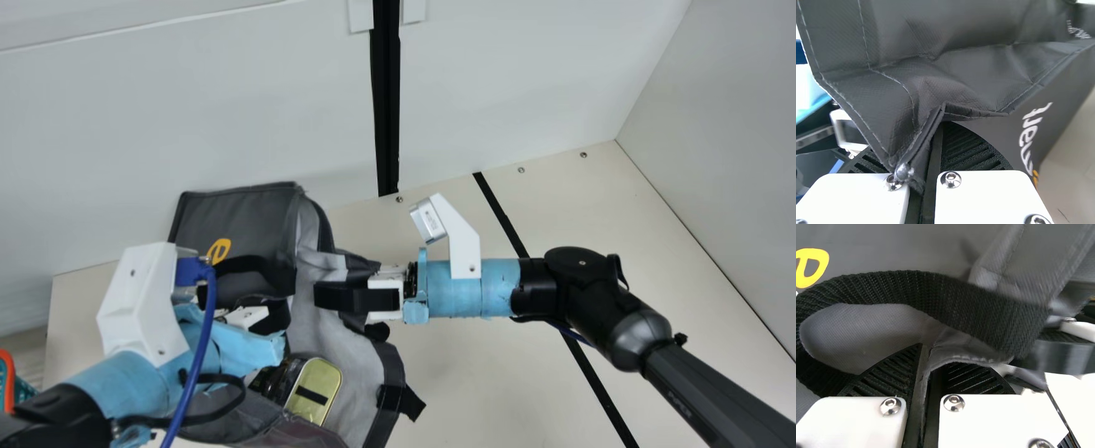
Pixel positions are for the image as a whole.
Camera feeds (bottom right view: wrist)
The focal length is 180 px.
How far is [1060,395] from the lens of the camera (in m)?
0.51

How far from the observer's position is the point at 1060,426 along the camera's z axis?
46.8 cm

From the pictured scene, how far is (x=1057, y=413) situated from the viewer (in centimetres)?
48.3

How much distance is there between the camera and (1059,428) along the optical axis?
463mm

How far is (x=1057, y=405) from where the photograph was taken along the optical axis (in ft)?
1.62

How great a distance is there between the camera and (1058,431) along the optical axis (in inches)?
18.03
